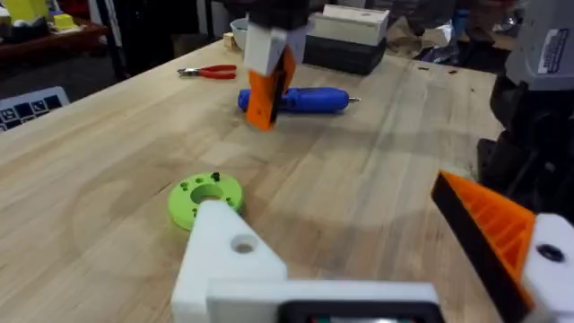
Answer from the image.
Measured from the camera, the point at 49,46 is 49.3 inches away.
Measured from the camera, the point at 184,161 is 18.8 inches away.
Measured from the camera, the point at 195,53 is 34.0 inches away.
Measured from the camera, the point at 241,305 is 4.0 inches away.
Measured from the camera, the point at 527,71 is 14.1 inches away.
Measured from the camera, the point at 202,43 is 91.9 inches away.
